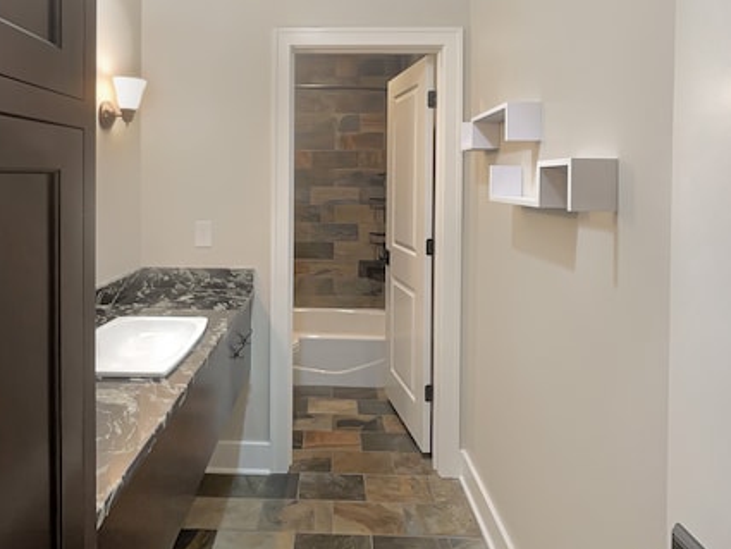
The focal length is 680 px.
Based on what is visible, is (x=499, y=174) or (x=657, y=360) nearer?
(x=657, y=360)

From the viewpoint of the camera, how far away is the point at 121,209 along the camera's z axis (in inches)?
112

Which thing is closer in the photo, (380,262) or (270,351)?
(270,351)

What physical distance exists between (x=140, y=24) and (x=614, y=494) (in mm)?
2723

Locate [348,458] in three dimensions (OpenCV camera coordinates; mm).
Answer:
(-93, 933, 3458)

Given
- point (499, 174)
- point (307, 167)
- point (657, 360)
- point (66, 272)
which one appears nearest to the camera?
point (66, 272)

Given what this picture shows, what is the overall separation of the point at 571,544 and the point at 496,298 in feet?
3.43

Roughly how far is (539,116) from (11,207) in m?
1.67

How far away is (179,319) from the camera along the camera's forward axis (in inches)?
99.9

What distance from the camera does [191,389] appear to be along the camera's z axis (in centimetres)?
178

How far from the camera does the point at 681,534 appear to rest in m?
0.73

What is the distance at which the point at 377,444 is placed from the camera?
366cm

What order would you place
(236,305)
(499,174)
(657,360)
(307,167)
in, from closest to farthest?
(657,360)
(499,174)
(236,305)
(307,167)

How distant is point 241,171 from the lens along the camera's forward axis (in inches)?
124

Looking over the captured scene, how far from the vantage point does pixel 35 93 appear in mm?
770

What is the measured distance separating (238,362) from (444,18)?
5.93 feet

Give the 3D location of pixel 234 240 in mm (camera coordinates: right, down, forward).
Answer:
(-623, -164, 3170)

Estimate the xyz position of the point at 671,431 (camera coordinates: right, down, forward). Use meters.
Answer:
(0.33, 0.17, 0.76)

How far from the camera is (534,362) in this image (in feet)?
7.13

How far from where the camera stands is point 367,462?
342cm

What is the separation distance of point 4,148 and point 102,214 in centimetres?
204

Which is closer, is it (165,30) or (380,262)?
(165,30)

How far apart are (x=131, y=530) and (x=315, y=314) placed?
155 inches
